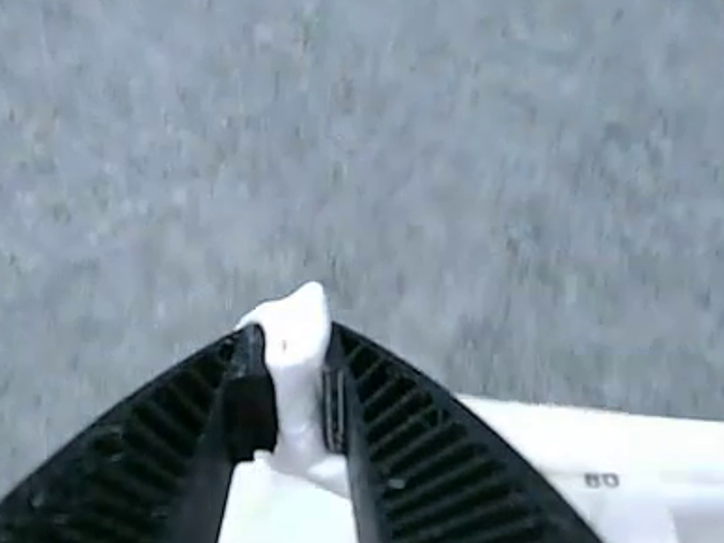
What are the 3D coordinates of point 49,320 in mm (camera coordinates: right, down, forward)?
(-93, 15, 250)

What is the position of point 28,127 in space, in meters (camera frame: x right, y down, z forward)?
(-0.115, -0.049, 0.284)

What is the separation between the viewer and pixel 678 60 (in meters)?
0.329

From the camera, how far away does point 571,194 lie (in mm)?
292

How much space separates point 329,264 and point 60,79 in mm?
121

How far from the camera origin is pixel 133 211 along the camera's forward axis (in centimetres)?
27.2

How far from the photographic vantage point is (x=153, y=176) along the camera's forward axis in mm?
280

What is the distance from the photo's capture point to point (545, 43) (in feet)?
1.070

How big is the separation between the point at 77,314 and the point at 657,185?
0.646 feet

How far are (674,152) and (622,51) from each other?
48 mm

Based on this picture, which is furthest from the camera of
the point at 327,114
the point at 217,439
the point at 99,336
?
the point at 327,114

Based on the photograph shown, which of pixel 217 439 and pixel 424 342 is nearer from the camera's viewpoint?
pixel 217 439

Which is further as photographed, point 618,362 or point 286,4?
point 286,4

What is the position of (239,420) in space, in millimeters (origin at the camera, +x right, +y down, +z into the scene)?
(-17, 21, 118)

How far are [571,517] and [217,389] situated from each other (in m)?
0.049

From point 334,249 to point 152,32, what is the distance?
4.49 inches

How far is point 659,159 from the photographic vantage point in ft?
0.995

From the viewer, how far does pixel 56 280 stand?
10.09 inches

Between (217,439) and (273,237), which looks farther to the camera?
(273,237)

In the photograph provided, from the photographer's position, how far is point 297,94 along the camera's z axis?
0.994 feet

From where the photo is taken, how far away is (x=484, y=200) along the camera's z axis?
0.287 meters

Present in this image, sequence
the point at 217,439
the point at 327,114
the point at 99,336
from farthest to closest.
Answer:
the point at 327,114, the point at 99,336, the point at 217,439

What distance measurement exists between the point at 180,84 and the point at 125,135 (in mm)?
29
